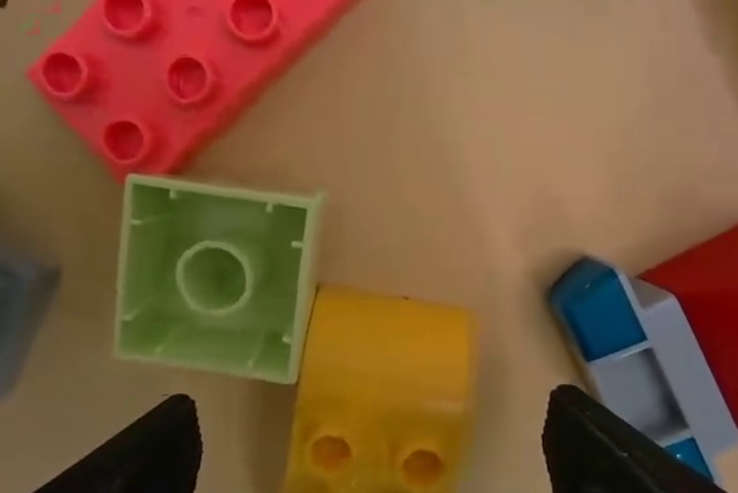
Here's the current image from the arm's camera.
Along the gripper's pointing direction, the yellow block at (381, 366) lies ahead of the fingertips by 0.2 inches.
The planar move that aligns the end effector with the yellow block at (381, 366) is 0.1 inches to the right and 0.3 inches up.
